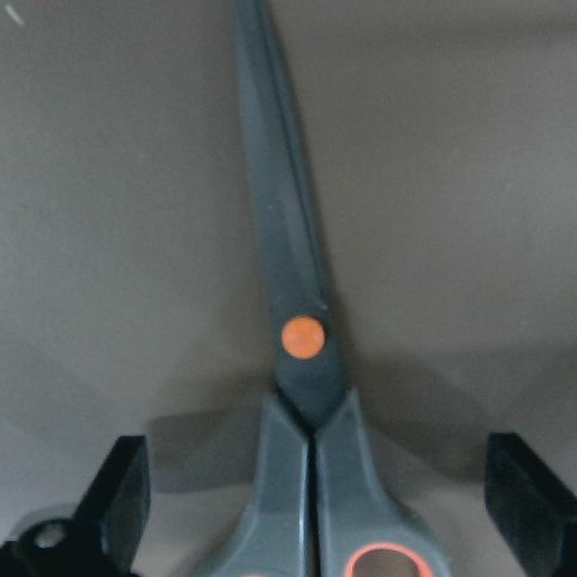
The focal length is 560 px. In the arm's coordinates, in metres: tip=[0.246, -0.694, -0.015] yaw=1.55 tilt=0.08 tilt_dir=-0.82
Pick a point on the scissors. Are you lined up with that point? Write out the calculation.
Scissors: pixel (319, 513)
Going straight down, the gripper lands at: (313, 489)
Offset right in the image: about 0.001 m
Offset up in the image: about 0.005 m, after correcting for the viewing angle (in raw pixels, the point is below the landing spot)
Image right, in the arm's axes = (cos(yaw), sin(yaw)) = (cos(1.55), sin(1.55)) = (0.021, 1.000)
Image up, in the arm's axes = (-sin(yaw), cos(yaw)) = (-1.000, 0.021)
Move = offset right * image right + offset up * image up = 0.001 * (0.021, 1.000) + 0.005 * (-1.000, 0.021) = (-0.005, 0.001) m
Goal = tip + move = (0.246, -0.694) + (-0.005, 0.001) = (0.241, -0.693) m
Distance to move = sqrt((-0.005)^2 + 0.001^2) = 0.005 m
Lined up (within 0.02 m)? 0.005 < 0.02, so yes
